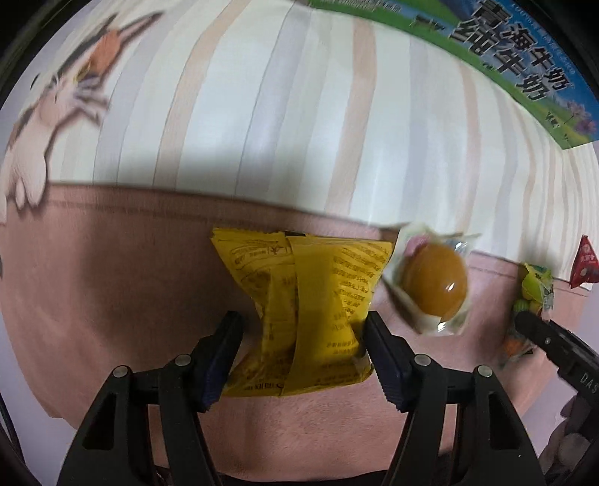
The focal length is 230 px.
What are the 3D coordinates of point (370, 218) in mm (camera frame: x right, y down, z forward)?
(34, -24, 118)

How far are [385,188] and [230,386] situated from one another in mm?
122

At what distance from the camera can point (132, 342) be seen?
109 millimetres

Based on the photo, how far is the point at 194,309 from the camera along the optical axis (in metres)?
0.11

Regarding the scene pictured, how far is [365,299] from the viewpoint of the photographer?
0.334 ft

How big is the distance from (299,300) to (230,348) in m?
0.04

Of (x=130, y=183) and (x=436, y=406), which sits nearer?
(x=436, y=406)

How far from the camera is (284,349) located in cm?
8.9

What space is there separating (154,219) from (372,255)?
110 millimetres

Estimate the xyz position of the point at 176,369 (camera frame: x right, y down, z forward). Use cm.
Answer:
(-4.4, 3.6, 6.5)

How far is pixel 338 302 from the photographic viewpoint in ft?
0.31

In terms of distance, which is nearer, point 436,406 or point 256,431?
point 436,406

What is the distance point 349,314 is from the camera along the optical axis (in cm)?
9.7

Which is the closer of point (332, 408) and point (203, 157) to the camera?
point (203, 157)

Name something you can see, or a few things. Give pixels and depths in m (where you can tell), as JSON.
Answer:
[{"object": "bedcover", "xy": [112, 284], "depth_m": 0.102}, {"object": "clear-wrapped orange sweet", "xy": [434, 280]}, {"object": "yellow packet", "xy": [305, 310], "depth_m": 0.089}]

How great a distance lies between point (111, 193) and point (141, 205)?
2.3cm

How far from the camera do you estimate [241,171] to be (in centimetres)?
10.2

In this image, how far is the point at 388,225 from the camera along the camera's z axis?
0.12 meters
